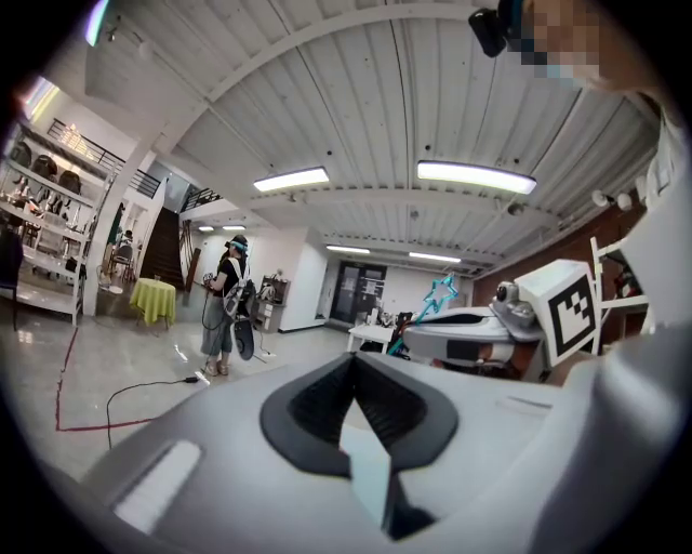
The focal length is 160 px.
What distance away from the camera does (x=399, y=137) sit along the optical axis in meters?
1.37

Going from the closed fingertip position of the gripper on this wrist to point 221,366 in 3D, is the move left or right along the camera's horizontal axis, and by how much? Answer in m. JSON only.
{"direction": "left", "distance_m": 1.465}

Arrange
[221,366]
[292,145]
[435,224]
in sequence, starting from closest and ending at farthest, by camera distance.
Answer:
[221,366], [292,145], [435,224]

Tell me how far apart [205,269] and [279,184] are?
5066 millimetres

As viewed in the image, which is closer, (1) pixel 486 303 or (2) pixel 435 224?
(2) pixel 435 224

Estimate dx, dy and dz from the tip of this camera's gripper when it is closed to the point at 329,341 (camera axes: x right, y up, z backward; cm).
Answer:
(-49.6, -164.0, -387.0)

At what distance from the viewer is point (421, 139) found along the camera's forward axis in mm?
1304

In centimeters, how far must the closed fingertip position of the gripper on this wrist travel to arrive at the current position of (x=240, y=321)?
191.0

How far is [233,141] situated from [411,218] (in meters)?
3.14

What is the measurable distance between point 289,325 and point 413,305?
11.386 ft

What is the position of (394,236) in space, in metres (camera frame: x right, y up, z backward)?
(1.119, 0.951, -3.854)

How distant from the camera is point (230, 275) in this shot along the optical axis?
55.32 inches

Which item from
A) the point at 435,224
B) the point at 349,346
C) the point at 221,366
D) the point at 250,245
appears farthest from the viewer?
the point at 250,245

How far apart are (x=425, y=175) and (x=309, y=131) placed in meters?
1.36

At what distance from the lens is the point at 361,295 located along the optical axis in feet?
15.93

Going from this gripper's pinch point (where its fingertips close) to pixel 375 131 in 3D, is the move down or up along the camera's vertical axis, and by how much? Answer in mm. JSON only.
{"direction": "up", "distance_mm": 1542}

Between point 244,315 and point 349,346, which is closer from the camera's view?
point 244,315

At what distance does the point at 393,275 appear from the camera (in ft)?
15.79

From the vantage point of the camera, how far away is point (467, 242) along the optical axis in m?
3.13

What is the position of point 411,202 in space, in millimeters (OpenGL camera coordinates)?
(893, 1027, -2118)

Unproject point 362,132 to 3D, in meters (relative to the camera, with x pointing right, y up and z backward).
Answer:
(0.152, 1.512, -1.399)

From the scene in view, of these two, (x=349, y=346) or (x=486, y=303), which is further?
(x=486, y=303)

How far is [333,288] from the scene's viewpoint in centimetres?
512.3

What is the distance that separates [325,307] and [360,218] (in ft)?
9.85

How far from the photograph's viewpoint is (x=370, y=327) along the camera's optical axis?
2908 millimetres

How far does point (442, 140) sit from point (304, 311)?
4499 mm

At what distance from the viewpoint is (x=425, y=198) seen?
2.01 meters
